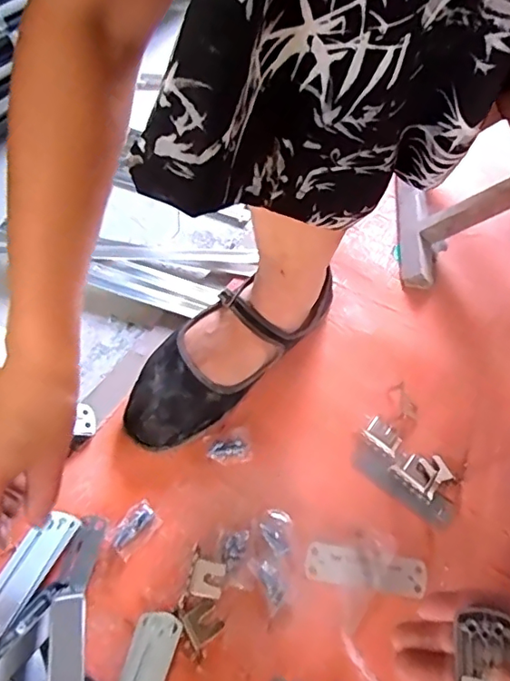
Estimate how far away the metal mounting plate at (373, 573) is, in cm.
42.6
